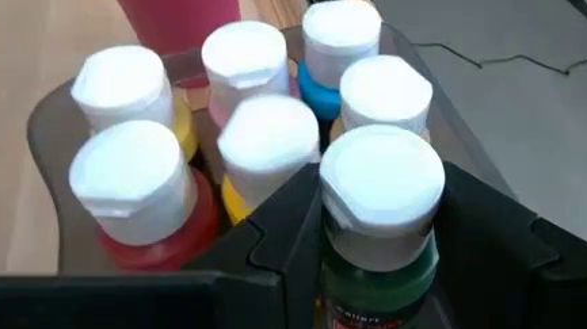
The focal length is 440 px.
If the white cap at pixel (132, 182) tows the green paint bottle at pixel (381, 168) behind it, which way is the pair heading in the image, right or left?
left
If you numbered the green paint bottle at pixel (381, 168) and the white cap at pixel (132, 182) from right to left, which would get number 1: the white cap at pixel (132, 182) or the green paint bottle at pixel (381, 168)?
the green paint bottle
